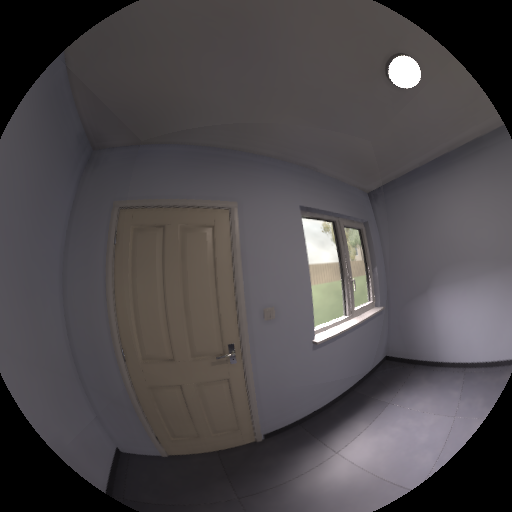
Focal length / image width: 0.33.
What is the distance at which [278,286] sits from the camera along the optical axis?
119.7 centimetres

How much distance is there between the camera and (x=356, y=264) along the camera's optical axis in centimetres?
433.3

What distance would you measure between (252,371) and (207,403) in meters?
0.41

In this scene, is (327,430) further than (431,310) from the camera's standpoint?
No

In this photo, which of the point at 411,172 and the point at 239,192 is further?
the point at 411,172

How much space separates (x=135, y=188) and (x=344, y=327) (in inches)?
82.65

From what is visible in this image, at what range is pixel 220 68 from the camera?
0.51 meters

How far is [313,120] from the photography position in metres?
0.96

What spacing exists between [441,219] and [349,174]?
1329 millimetres

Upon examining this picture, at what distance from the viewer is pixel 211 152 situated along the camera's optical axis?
1188 mm

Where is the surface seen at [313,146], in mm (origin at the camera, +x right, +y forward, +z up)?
(525, 1264, 1000)

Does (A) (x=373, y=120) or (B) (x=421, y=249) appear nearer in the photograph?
(A) (x=373, y=120)

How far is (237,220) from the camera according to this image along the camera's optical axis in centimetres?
115.1

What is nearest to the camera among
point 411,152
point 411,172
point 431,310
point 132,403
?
point 132,403

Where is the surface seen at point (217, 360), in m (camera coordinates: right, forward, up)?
(-0.248, 0.930, -0.673)

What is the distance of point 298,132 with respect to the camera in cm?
110.1

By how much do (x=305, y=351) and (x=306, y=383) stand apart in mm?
336

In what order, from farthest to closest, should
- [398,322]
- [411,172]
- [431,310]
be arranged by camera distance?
[398,322], [411,172], [431,310]

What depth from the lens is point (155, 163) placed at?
98.7 centimetres

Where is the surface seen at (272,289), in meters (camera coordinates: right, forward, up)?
(0.116, 1.174, -0.236)

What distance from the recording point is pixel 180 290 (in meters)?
0.94

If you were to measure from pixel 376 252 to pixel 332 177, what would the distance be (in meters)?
1.14

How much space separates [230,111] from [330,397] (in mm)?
2667
